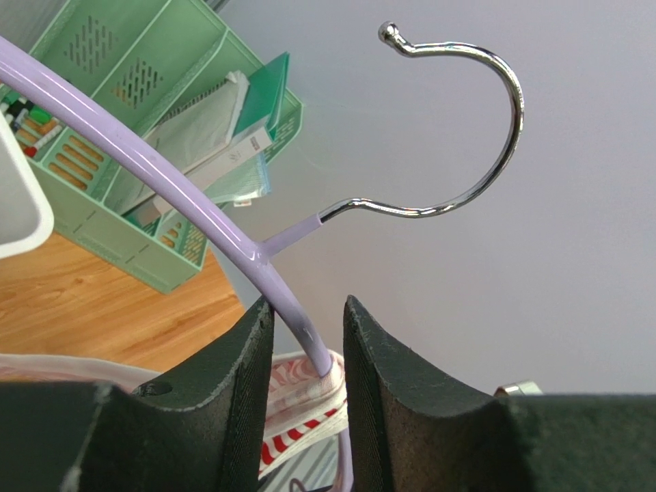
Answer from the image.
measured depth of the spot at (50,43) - 0.618 meters.
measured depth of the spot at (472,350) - 0.692 meters.
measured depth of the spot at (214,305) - 0.749 meters.
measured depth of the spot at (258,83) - 0.631 meters.
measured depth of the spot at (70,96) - 0.095 meters.
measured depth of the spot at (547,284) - 0.628 meters.
